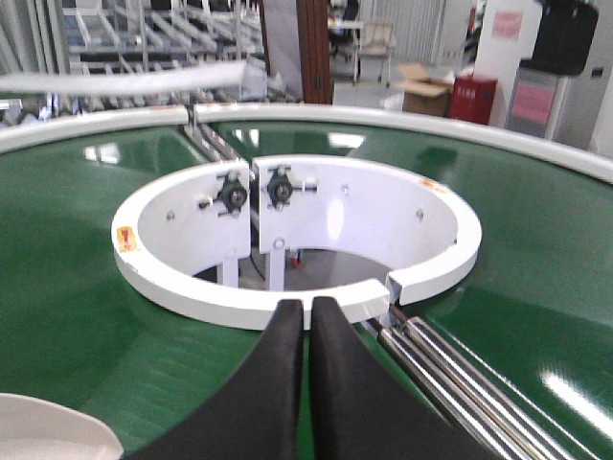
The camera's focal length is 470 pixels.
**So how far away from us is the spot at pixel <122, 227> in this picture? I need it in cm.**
76.1 centimeters

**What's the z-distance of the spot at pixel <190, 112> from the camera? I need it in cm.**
149.0 centimeters

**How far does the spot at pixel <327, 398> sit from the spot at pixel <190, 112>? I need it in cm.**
149.6 centimeters

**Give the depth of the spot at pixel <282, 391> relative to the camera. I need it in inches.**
3.0 inches

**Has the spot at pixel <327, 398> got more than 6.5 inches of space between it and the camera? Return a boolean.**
false

